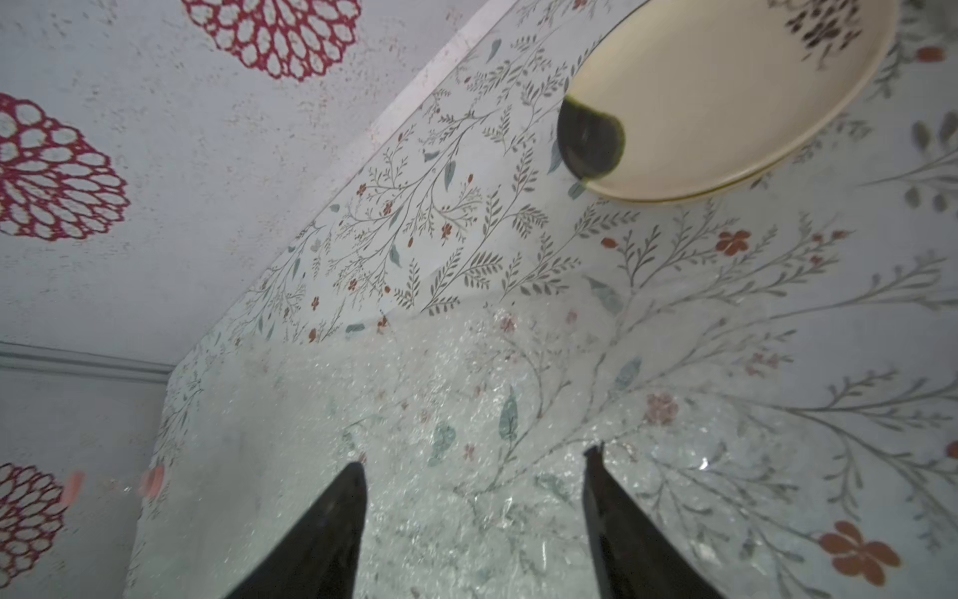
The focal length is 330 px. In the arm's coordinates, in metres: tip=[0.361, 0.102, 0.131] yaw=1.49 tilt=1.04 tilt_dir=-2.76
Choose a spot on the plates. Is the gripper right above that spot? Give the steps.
Plates: pixel (725, 104)
Where the gripper would land: (609, 471)
Offset right in the image ≈ 0.097 m
Offset up in the image ≈ 0.184 m
Image right, in the arm's axes = (cos(yaw), sin(yaw)) = (cos(1.49), sin(1.49)) = (0.081, 0.997)
Image up, in the arm's axes = (-sin(yaw), cos(yaw)) = (-0.997, 0.081)
Move = offset right × image right + offset up × image up = 0.097 × (0.081, 0.997) + 0.184 × (-0.997, 0.081) = (-0.176, 0.112) m
New position = tip + move = (0.361, 0.102) + (-0.176, 0.112) = (0.185, 0.214) m
Length of the move = √((-0.176)² + 0.112²) = 0.209 m
Lined up (within 0.02 m)? 0.209 ≥ 0.02, so no
